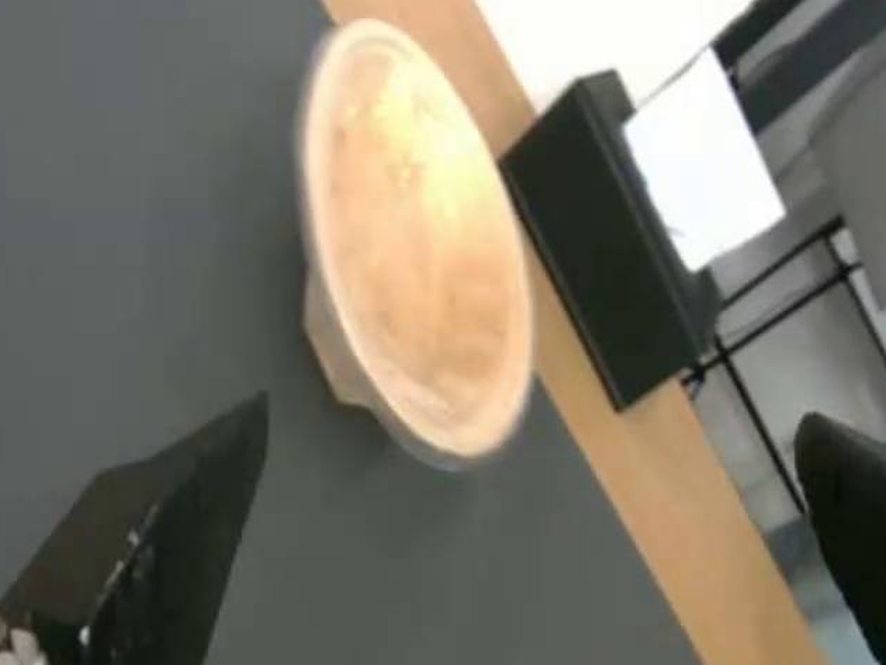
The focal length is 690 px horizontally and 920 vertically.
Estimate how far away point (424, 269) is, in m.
0.397
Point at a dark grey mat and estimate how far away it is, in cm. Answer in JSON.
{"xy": [14, 211], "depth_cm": 26.2}
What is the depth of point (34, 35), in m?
0.292
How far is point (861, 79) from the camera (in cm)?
173.5
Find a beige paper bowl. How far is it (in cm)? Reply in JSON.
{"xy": [422, 245], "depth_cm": 40.2}
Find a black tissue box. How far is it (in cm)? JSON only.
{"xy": [605, 245], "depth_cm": 56.4}
